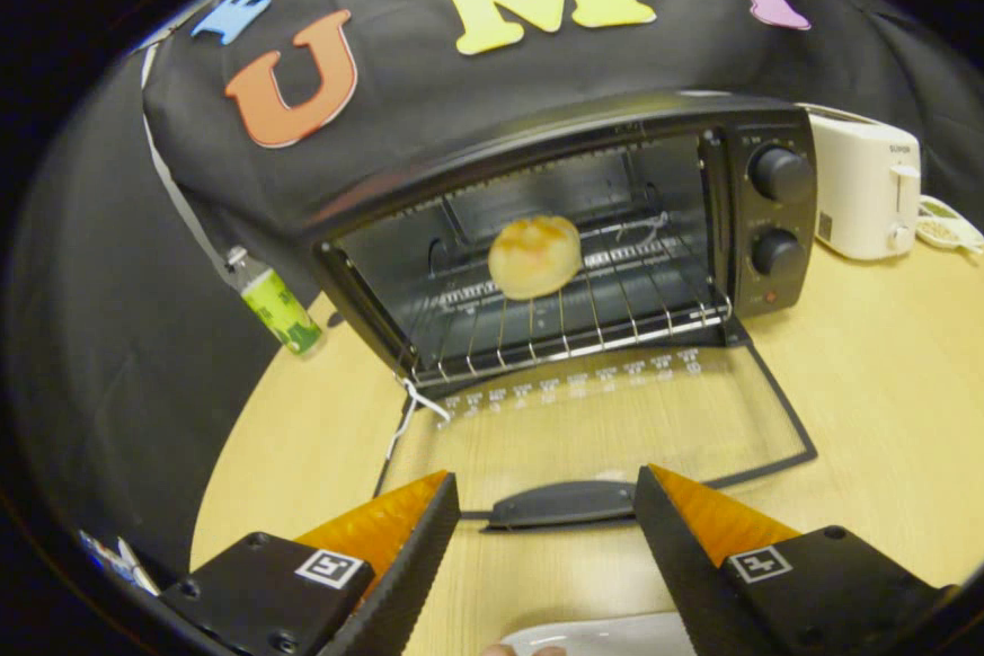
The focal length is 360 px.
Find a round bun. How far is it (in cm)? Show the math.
Location: (535, 256)
Endpoints: (489, 266), (580, 248)
Size in pixels = √((580 − 489)² + (266 − 248)²) = 93 px
Real size ≈ 6.6 cm
Distance = focal length × real size / size in pixels = 360 × 6.6 / 93 = 25.5 cm
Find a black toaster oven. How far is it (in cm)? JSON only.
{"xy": [774, 203], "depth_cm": 17.5}
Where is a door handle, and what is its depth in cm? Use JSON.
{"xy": [561, 505], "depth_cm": 15.4}
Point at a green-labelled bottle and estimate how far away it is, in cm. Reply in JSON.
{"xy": [275, 302], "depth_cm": 37.7}
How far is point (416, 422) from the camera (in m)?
0.285
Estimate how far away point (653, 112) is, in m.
0.149
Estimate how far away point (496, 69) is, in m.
0.418
